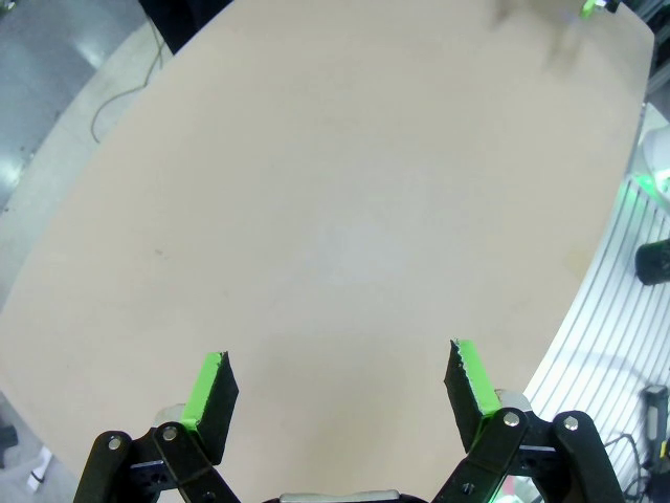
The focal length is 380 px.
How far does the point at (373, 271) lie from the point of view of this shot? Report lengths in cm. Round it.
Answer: 40 cm or so.
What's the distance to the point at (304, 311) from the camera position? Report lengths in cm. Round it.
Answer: 39 cm or so.
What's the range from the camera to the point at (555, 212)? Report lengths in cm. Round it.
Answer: 41 cm from the camera.
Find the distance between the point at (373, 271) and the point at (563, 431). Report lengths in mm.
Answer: They're about 319 mm apart.
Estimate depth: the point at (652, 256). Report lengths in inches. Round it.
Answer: Maybe 20 in.
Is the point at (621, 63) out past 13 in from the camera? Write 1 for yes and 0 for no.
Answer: 1
